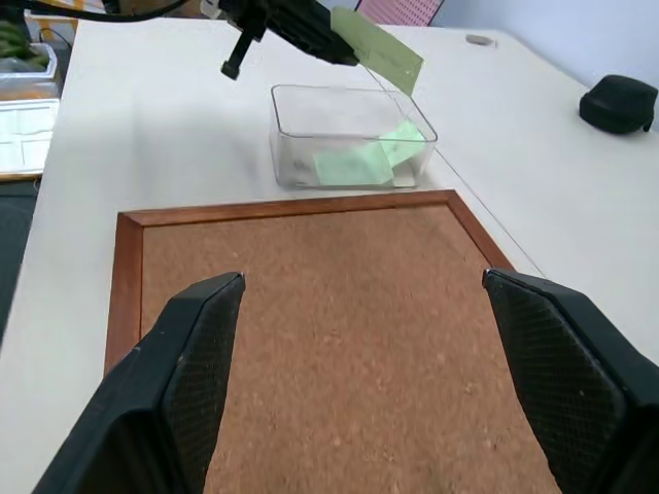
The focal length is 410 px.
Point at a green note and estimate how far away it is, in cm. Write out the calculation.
Position in the image: (381, 51)
Opposite edges: (330, 18), (417, 77)
Apparent size = √((417 - 330)² + (77 - 18)²) = 105 px
Real size ≈ 7.4 cm
Distance = focal length · real size / apparent size = 410 · 7.4 / 105 = 28.9 cm
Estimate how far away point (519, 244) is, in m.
0.334
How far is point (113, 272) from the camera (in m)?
0.264
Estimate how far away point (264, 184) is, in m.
0.355
